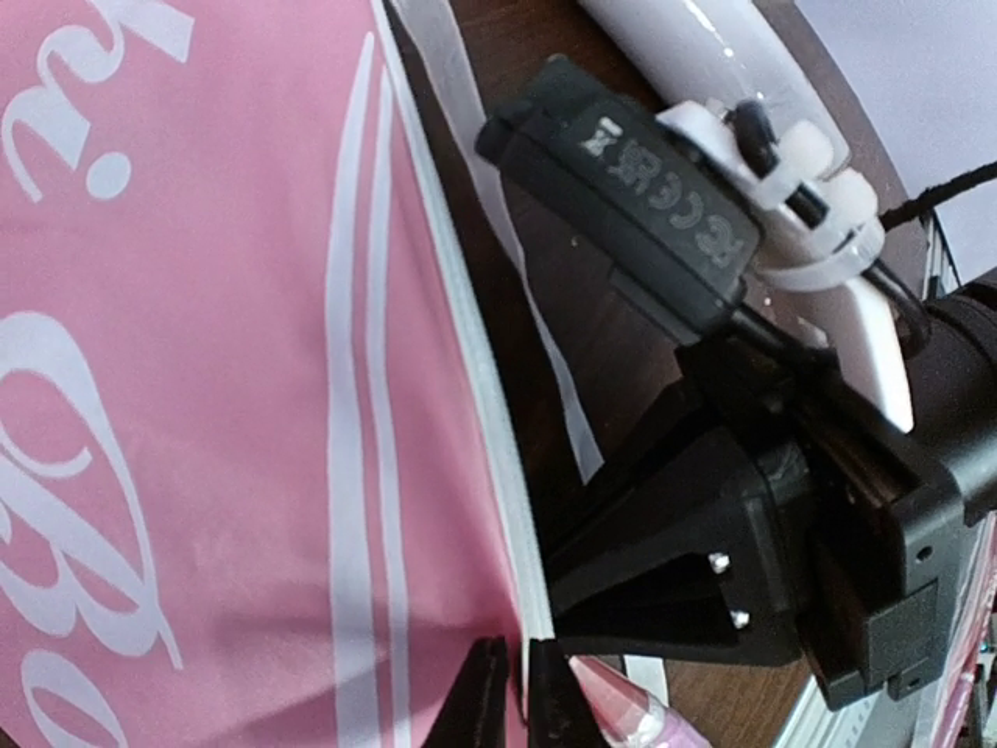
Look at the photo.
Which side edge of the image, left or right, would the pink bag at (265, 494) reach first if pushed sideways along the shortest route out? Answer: Left
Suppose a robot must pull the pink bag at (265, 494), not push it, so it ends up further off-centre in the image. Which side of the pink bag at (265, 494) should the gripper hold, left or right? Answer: Left
